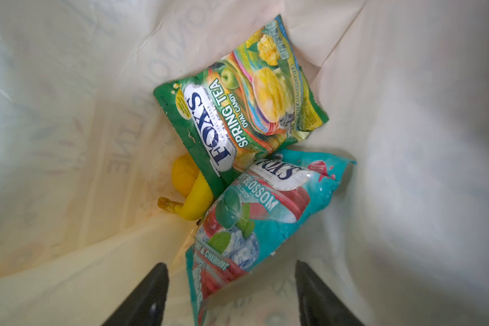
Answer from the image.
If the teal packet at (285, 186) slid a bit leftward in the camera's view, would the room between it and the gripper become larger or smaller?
Smaller.
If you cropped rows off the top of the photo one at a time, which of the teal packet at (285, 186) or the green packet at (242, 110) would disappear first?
The green packet.
